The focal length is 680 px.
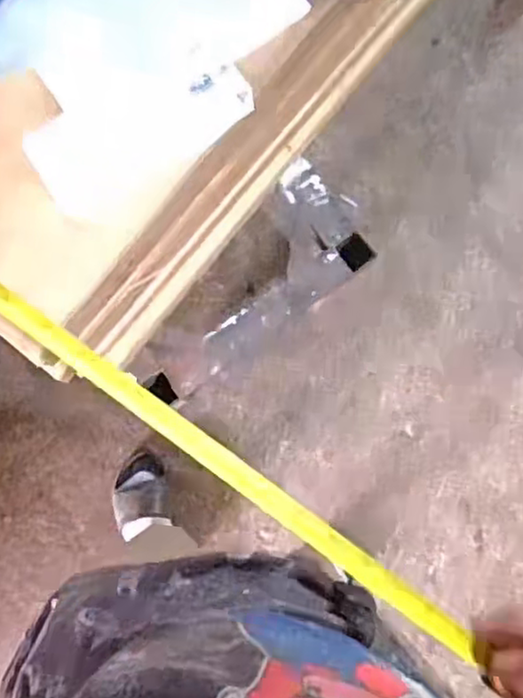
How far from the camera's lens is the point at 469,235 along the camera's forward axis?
137.3 cm

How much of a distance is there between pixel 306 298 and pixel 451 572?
0.661m

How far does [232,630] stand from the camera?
1.238 ft

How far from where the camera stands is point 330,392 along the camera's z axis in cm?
131.6

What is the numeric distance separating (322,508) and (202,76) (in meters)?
0.893

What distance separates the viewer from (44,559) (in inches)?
48.72

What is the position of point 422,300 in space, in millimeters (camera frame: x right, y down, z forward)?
(318, -96, 1372)

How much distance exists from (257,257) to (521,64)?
0.681 m

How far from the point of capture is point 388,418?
1309 mm

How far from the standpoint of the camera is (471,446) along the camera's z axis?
51.89 inches

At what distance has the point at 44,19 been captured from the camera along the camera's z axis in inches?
23.80

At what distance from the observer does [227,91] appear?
0.597m

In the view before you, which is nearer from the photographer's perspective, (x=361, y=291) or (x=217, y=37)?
(x=217, y=37)

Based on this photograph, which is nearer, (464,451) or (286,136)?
(286,136)

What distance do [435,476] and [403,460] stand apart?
6.8cm

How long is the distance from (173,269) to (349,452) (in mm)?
597

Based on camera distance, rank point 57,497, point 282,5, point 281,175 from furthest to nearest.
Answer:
point 57,497 > point 281,175 > point 282,5

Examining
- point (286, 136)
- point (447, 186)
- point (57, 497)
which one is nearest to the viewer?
point (286, 136)

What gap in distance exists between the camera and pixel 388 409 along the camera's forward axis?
1312 mm

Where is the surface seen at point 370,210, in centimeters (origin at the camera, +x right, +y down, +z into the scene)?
(22.3, -28.2, 141.0)

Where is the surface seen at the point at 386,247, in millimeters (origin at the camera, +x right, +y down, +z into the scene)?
(253, -206, 1398)

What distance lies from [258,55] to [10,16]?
0.746 feet

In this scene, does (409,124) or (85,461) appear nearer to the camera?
(85,461)
